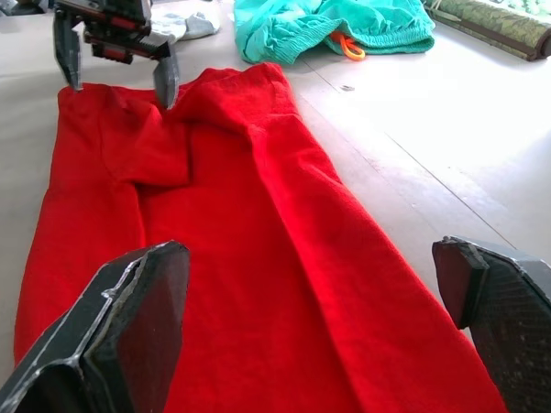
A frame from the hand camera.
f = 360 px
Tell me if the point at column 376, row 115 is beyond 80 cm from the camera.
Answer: nope
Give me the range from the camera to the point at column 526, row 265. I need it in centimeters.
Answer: 7.0 cm
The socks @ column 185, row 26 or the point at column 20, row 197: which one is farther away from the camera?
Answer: the socks @ column 185, row 26
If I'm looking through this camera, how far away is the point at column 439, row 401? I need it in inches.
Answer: 5.3 in
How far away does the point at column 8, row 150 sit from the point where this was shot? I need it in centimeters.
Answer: 27.6 cm
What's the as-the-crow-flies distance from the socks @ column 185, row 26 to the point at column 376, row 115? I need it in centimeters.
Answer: 29.7 cm
